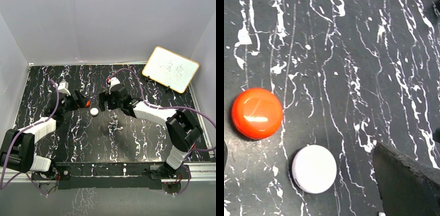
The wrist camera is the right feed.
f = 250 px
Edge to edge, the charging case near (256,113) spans 4.9 cm.
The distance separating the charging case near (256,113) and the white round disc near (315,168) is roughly 8.3 cm.
